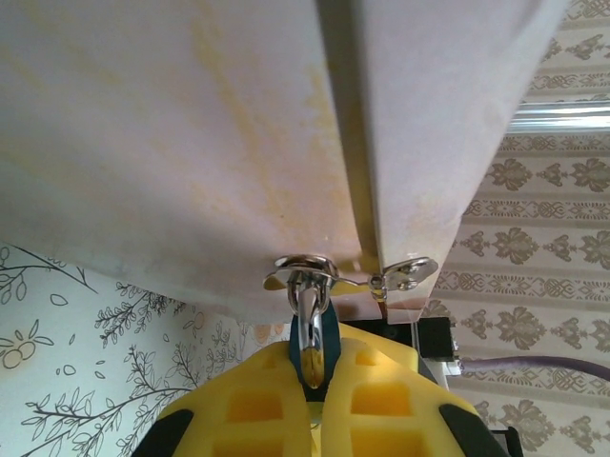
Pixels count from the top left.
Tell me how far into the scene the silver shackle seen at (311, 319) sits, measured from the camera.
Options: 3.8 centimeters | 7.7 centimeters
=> 7.7 centimeters
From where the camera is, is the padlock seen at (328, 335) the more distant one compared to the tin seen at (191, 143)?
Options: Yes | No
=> Yes
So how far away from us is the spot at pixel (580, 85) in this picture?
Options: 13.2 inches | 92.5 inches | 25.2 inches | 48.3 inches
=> 25.2 inches
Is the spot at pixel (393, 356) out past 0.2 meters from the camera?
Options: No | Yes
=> No
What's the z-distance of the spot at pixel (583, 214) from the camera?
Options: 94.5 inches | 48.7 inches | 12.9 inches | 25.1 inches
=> 25.1 inches
